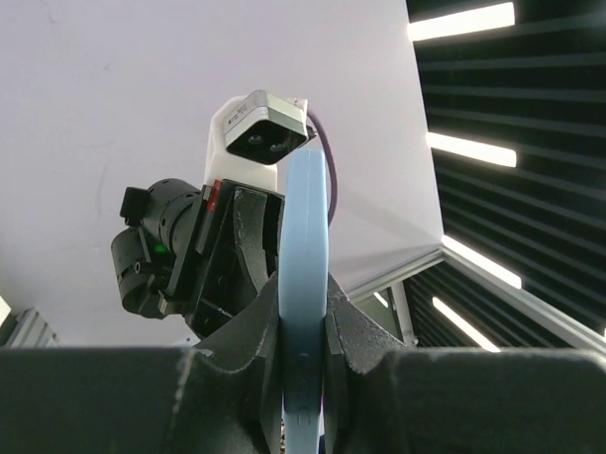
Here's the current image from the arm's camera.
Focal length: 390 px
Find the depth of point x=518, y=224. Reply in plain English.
About 2323 mm from the camera.
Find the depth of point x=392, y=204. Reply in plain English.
About 918 mm from the camera.
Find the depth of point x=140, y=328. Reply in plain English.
About 852 mm from the camera.
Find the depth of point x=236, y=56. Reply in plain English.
About 709 mm from the camera.
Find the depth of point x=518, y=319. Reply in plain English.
About 2503 mm from the camera.
